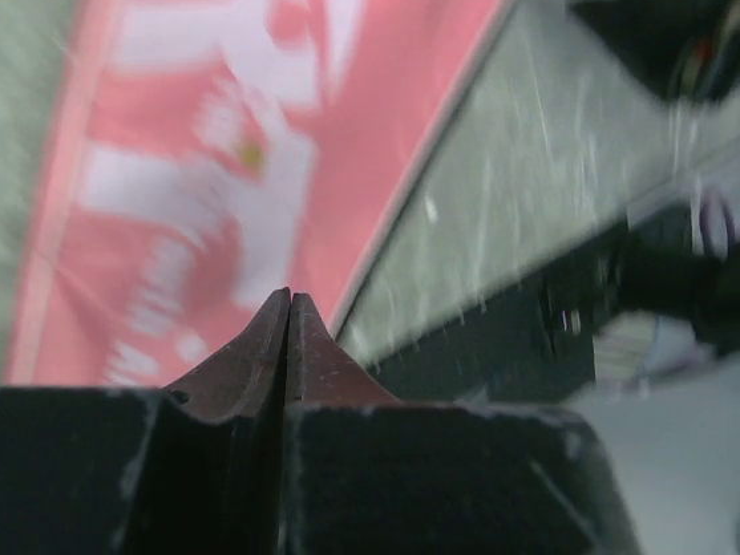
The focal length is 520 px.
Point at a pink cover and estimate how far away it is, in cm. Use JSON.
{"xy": [269, 67], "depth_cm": 26.3}
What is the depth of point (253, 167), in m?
0.267
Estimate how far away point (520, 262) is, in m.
0.377
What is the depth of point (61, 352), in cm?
23.3
